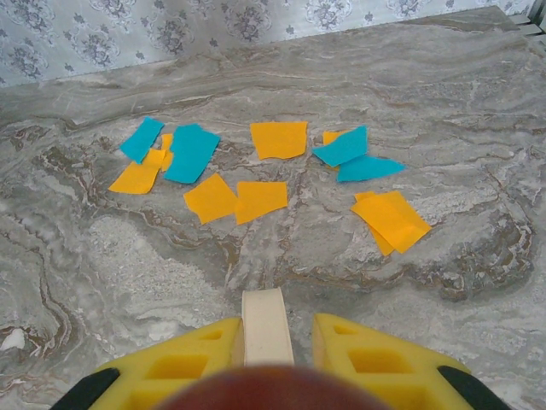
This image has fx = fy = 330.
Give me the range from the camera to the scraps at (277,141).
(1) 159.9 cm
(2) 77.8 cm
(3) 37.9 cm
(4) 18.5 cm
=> (3)
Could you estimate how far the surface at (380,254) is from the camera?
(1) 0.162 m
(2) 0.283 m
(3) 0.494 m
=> (2)
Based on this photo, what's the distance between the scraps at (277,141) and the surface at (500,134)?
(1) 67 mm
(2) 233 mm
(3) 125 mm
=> (2)
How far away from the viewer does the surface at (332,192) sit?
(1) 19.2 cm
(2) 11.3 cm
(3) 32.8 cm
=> (3)
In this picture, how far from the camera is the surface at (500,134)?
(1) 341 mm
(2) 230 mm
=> (1)
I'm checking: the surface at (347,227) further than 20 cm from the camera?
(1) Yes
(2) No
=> (1)
